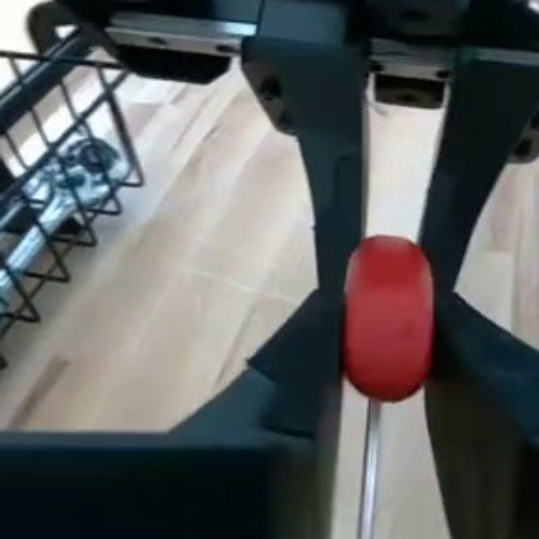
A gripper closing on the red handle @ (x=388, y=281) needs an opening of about 1.3 centimetres.
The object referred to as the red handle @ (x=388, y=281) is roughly 2.6 centimetres long.
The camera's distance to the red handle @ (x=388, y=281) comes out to 9.3 centimetres.
